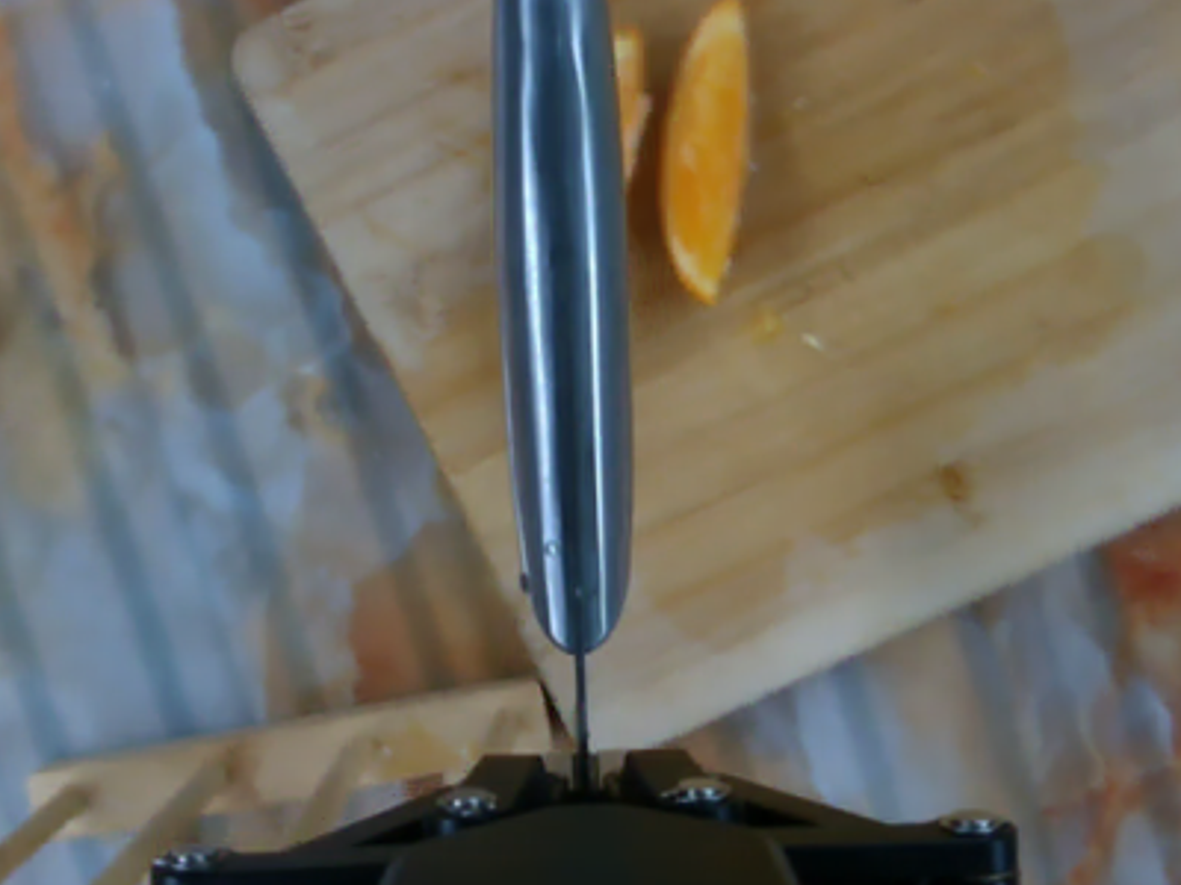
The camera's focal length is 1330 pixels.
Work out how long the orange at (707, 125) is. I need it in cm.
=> 7.8 cm
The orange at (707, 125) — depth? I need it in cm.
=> 35.9 cm
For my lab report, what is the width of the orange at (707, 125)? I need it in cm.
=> 2.2 cm
